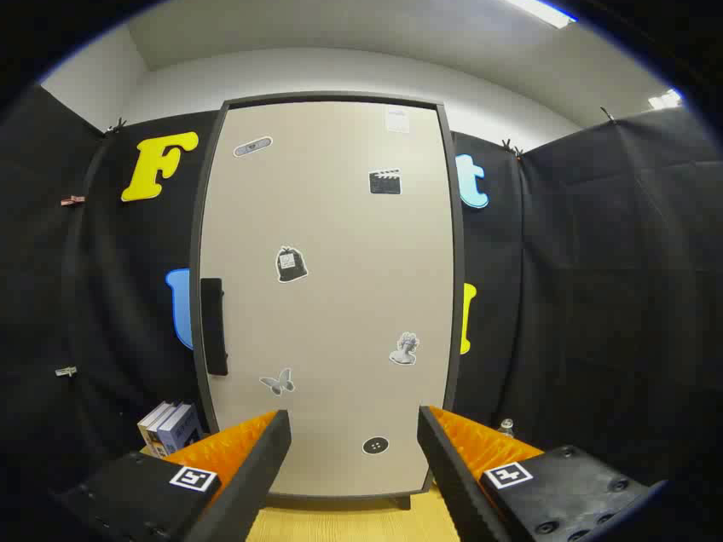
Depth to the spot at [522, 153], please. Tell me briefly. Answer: Depth: 102.4 centimetres.
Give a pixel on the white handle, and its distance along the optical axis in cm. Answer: I don't see a white handle.
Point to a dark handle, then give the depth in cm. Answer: [213, 325], 30.4 centimetres
